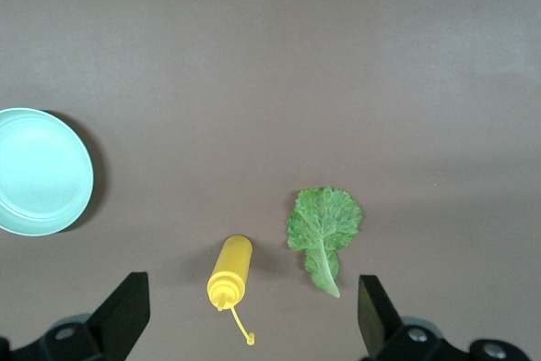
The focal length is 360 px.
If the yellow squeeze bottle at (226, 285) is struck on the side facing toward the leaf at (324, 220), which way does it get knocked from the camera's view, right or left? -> left
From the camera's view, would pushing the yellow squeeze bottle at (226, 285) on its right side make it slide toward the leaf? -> no
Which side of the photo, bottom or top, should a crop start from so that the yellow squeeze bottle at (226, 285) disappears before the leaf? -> bottom
